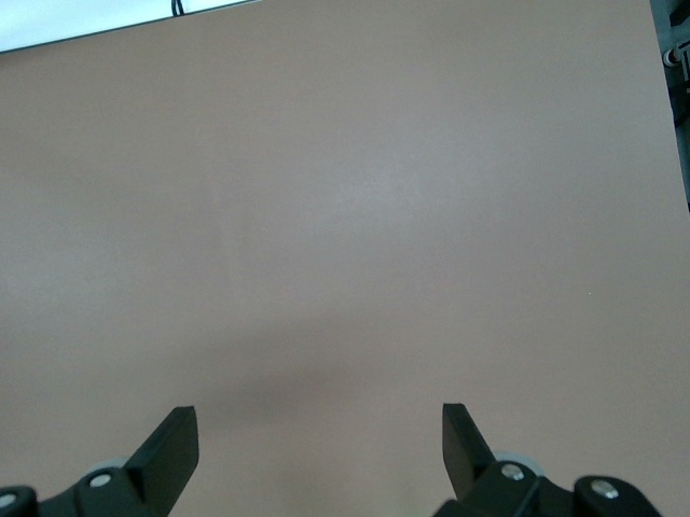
Is the surface at (287, 191) in excess of 0.3 m from the lens?
Answer: Yes
What's the camera depth reading for the surface at (426, 394)?
Answer: Around 0.691 m
Please tell me the depth of the surface at (440, 396) as seen from the camera.
Answer: Around 0.692 m
Would you say the surface at (401, 472) lies more than 0.4 m from where the camera is?
Answer: Yes
